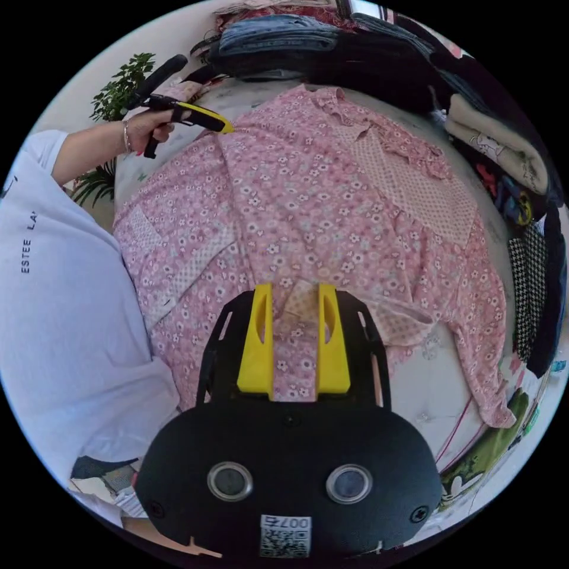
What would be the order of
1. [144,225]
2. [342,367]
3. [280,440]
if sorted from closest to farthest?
[280,440]
[342,367]
[144,225]

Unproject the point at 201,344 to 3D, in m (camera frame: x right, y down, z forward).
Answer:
(-0.099, 0.064, 0.174)

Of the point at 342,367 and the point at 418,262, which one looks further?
the point at 418,262

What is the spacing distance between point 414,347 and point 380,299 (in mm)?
68

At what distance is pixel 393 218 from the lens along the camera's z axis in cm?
15.6

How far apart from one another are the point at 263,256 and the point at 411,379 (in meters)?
0.218

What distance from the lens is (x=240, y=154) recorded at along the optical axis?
0.184 meters

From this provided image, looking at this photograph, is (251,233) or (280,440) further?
(251,233)

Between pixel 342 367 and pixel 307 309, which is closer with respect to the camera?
pixel 342 367

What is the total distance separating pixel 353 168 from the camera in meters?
0.165

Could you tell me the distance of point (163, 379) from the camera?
17.6cm

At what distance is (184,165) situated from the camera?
0.702ft

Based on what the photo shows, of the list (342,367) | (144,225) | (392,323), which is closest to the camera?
(342,367)

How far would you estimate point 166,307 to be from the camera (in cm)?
18.2

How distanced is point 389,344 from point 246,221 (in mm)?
198

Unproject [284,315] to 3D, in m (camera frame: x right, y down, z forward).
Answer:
(-0.002, 0.024, 0.162)

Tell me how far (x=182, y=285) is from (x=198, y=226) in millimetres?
76

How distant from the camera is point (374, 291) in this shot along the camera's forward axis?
0.153 meters

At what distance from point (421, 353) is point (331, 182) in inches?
8.79

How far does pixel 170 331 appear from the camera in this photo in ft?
0.593

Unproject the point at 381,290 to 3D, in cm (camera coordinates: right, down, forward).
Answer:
(9.6, 0.0, 15.2)

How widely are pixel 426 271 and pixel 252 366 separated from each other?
0.609 feet

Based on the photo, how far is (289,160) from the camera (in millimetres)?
176
